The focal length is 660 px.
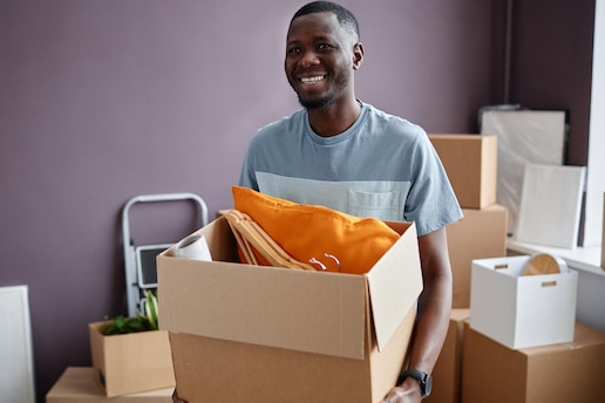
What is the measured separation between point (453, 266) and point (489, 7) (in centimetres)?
138

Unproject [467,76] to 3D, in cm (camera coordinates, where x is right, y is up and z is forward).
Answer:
(83, 63, 335)

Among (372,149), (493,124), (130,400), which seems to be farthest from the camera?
(493,124)

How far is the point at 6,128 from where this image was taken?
2.56m

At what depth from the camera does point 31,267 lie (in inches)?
104

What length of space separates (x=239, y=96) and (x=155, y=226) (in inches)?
26.5

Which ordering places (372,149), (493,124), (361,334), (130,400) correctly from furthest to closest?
1. (493,124)
2. (130,400)
3. (372,149)
4. (361,334)

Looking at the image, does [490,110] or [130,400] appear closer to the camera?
[130,400]

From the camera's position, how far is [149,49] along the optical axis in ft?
8.88

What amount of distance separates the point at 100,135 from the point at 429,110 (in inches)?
62.7

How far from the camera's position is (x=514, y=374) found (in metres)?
2.41

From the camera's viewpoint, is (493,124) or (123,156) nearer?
(123,156)

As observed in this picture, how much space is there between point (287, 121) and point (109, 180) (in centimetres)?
139

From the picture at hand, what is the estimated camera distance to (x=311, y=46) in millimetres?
1411

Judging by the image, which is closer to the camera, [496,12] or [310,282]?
[310,282]

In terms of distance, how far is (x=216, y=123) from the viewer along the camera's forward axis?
2853 mm

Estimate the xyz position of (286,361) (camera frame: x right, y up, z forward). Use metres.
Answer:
(-0.02, -0.25, 1.03)

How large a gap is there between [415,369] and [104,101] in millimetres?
1923

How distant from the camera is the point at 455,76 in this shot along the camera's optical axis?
10.9 feet

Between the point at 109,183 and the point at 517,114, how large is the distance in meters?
1.89

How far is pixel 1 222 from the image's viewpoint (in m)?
2.58

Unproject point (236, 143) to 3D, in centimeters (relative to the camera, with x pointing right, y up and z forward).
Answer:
(-29, 26, 289)

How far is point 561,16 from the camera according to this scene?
2.99 m
